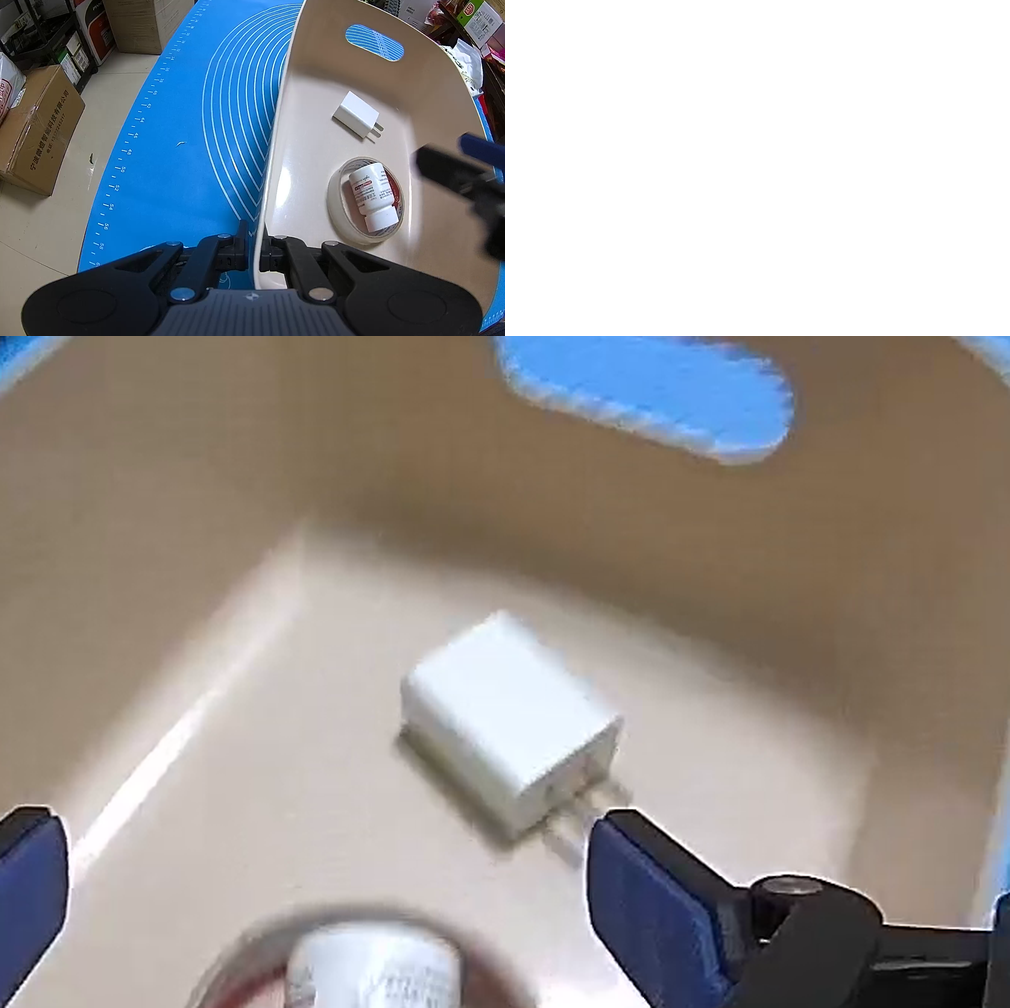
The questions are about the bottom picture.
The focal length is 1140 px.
Seen from the camera, the white charger plug near (513, 728) lies at a depth of 273 mm.
The white charger plug near (513, 728) is approximately 53 mm in width.
